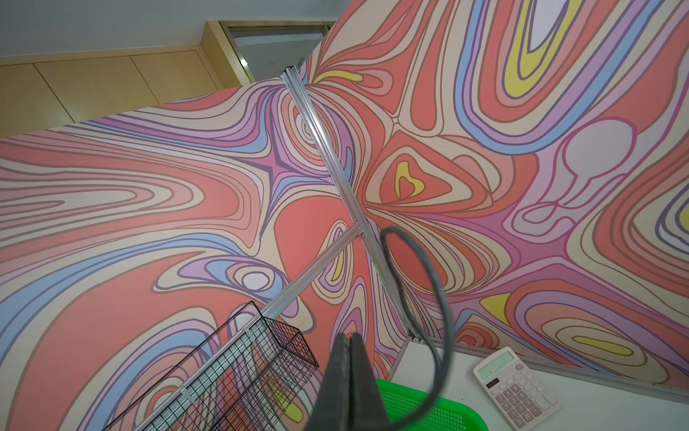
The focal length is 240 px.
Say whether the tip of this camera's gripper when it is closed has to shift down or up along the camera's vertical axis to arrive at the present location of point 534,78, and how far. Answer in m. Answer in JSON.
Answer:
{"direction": "up", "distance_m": 0.266}

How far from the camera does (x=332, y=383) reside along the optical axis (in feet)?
0.228

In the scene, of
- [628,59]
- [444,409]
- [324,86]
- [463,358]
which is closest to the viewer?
[628,59]

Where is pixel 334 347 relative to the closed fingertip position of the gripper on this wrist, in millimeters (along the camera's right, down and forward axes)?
(-4, -5, -7)

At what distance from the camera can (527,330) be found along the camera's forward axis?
0.650m

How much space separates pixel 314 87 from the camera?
70.3cm

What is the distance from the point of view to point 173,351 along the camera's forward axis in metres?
0.474

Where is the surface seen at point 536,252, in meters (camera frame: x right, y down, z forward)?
(0.429, 0.086, 0.543)

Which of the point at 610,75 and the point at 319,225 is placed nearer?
the point at 610,75

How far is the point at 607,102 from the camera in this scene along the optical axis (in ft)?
1.248

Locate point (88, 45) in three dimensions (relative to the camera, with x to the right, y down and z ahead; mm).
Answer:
(-1702, -1018, 1583)

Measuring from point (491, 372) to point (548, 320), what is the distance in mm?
188

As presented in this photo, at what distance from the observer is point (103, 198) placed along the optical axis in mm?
445

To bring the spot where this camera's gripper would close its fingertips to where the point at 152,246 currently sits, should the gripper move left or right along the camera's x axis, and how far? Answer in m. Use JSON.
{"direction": "left", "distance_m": 0.387}

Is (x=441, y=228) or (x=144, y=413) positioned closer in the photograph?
(x=144, y=413)

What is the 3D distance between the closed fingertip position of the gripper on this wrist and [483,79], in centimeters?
53.0

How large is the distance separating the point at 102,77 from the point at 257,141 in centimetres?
189.3

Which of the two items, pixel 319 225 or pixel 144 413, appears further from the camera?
pixel 319 225

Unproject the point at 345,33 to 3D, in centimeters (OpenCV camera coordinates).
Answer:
(-0.2, -39.5, 57.1)

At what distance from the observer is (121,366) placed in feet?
1.388

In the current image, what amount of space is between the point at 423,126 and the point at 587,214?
0.355 meters

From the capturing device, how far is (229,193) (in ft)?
1.934

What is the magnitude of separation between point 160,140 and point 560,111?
2.542ft

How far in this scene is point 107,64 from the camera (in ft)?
5.534

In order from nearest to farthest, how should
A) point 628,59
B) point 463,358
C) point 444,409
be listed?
point 628,59 < point 444,409 < point 463,358

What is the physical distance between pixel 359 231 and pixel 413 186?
0.244 m

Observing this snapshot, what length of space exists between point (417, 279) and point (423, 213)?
24.9cm
